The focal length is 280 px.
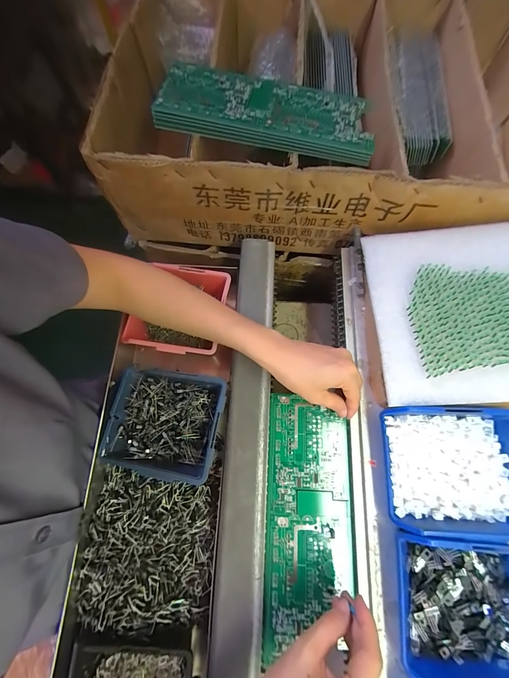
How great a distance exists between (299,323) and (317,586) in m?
0.344

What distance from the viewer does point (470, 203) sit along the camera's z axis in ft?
1.137

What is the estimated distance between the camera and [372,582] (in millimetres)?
291

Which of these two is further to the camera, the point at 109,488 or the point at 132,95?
the point at 132,95

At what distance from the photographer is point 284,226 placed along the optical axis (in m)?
0.413

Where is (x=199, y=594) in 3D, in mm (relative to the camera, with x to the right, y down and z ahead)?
(-61, 283, 313)

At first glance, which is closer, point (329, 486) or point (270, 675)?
point (270, 675)

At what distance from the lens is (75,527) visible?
245 mm

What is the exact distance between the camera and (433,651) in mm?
260

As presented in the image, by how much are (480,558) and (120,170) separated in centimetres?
57.3

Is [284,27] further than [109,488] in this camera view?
Yes

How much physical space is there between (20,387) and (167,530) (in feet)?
0.781

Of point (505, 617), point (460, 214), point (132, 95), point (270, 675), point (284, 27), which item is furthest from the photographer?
point (132, 95)

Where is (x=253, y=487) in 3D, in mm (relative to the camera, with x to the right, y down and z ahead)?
(-1, 166, 315)

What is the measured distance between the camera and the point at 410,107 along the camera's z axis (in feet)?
1.392

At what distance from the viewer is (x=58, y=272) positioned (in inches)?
10.01

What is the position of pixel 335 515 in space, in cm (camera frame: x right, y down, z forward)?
(9.2, 19.9, 31.8)

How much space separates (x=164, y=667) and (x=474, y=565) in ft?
1.076

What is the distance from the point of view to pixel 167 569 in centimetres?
31.9

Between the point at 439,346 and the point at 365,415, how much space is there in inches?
4.47

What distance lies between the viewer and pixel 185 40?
432 millimetres

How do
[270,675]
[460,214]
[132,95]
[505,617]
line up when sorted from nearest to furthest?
[270,675] → [505,617] → [460,214] → [132,95]

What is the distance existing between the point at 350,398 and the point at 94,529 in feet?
1.072
